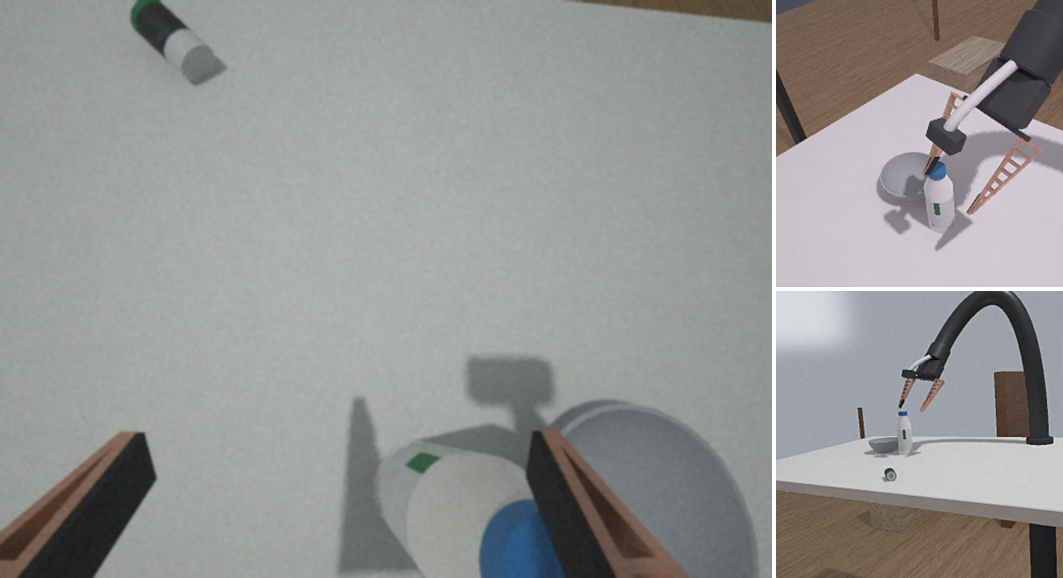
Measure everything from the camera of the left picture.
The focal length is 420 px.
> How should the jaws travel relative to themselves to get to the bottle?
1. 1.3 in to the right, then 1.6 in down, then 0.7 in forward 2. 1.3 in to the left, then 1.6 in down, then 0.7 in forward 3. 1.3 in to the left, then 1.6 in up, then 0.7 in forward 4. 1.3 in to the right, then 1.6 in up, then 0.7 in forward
1
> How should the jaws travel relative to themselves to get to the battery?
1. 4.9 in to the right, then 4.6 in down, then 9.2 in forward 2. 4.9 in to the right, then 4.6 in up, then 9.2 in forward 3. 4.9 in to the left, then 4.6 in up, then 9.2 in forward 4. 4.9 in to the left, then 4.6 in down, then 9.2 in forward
3
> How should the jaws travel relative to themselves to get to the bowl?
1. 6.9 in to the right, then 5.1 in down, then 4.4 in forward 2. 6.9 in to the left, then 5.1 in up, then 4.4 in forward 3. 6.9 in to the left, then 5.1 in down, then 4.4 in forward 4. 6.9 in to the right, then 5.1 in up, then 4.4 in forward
1
